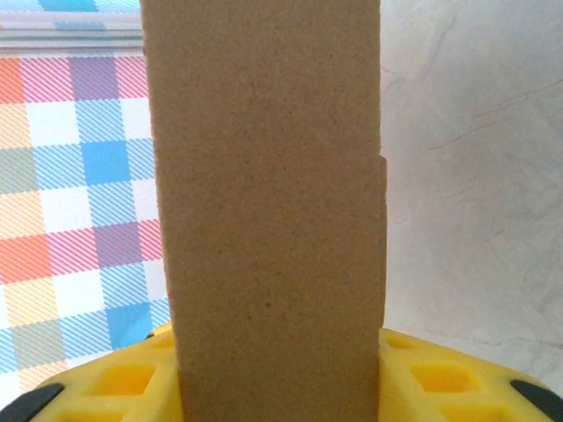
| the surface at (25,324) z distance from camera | 685mm. |
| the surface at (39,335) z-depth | 692mm. |
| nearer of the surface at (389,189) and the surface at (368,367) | The surface at (368,367). |
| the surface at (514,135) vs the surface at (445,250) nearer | The surface at (514,135). |
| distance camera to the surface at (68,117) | 710mm. |
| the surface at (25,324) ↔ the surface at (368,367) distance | 828mm. |
